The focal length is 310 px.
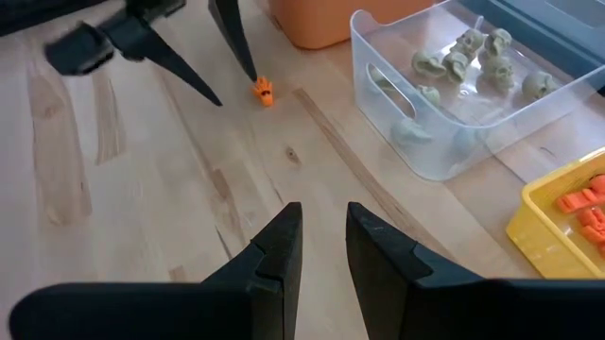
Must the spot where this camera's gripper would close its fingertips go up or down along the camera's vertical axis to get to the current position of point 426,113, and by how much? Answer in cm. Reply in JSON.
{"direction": "up", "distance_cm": 5.3}

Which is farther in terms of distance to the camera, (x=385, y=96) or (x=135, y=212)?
(x=135, y=212)

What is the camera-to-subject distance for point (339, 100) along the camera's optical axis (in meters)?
0.302

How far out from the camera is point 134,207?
0.845 ft

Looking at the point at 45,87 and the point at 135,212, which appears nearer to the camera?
the point at 135,212

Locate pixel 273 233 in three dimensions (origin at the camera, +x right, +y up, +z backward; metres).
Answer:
(-0.007, -0.017, -0.080)

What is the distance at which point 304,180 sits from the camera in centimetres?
25.9

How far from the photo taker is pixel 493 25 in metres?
0.336

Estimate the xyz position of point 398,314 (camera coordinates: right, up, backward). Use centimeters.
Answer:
(2.1, -3.1, -6.6)

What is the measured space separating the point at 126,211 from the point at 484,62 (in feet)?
1.177

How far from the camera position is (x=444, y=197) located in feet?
0.791

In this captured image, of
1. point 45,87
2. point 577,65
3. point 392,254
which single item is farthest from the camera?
point 45,87

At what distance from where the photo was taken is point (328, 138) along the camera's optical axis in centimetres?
28.0

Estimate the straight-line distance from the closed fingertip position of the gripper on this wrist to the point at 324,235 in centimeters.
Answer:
12.8

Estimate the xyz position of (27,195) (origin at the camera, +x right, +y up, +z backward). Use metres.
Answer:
(-0.243, -0.024, -0.272)

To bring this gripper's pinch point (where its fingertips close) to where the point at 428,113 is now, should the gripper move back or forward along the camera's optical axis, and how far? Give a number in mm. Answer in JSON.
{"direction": "forward", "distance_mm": 82}

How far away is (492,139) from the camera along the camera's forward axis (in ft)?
0.677

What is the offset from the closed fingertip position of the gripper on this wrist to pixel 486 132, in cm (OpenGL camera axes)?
(9.9, 4.0, -7.0)

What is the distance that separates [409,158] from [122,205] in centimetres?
24.3

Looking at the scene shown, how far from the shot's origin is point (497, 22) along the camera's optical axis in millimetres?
329

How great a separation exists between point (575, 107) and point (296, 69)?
258 mm

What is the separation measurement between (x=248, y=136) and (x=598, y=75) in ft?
0.855

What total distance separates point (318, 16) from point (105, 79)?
0.247 meters

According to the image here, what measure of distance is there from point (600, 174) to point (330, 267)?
20.7cm

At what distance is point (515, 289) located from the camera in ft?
0.119

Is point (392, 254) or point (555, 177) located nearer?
point (392, 254)

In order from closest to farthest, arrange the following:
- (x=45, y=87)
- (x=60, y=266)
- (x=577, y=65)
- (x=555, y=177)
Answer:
(x=555, y=177), (x=60, y=266), (x=577, y=65), (x=45, y=87)
